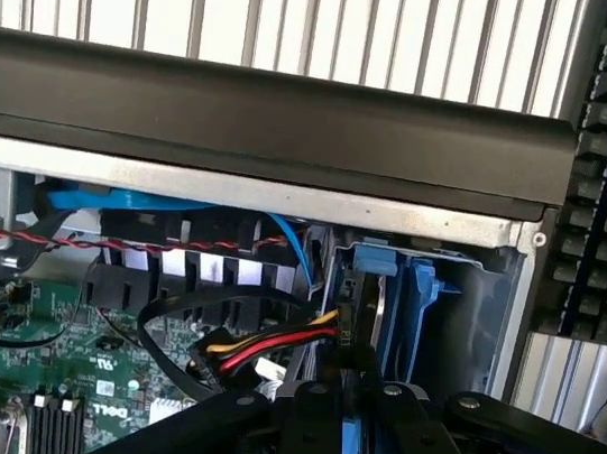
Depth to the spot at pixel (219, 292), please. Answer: 9.4 inches
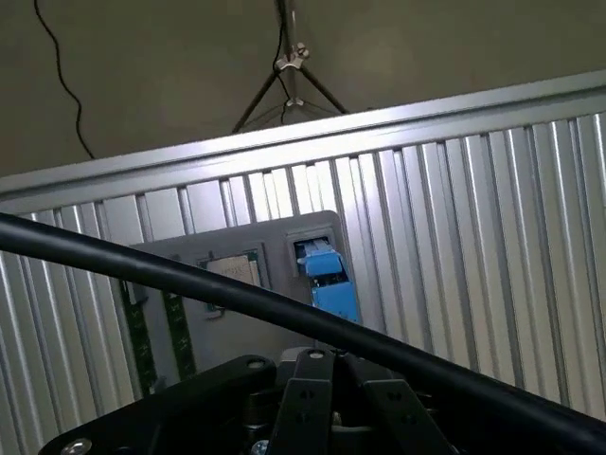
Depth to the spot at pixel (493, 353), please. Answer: 13.7 inches
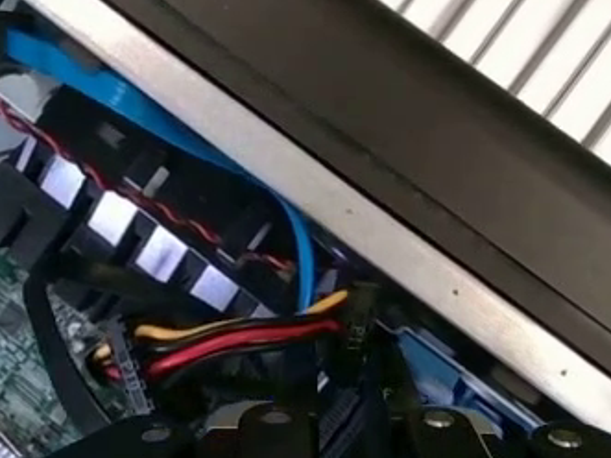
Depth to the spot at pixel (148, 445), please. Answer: 3.8 inches
